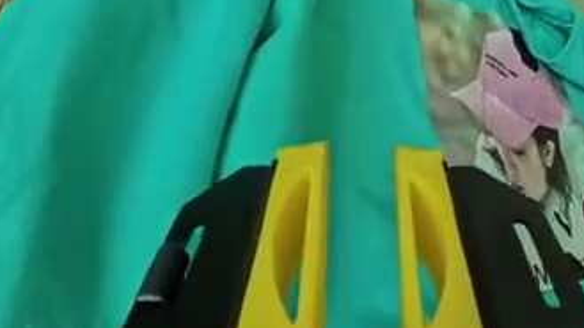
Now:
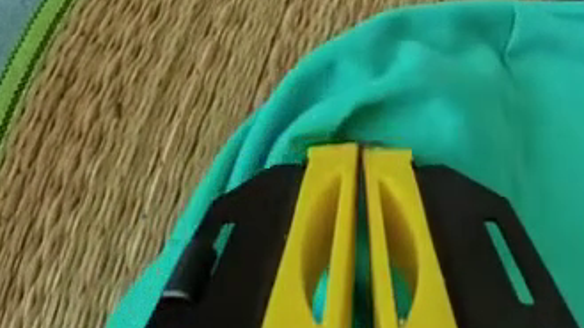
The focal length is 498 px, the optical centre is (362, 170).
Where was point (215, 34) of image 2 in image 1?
out of view
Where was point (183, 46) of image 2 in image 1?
out of view
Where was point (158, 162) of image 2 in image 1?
out of view
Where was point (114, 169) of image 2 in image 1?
out of view
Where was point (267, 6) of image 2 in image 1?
out of view
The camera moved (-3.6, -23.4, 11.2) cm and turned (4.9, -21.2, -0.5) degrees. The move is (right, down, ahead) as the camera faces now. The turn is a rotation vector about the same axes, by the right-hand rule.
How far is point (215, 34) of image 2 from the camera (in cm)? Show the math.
Match in image 1: out of view, so can't triangulate
Depth by eye ≈ 28.4 cm
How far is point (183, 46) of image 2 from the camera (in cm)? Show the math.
Match in image 1: out of view, so can't triangulate
Depth by eye ≈ 27.5 cm
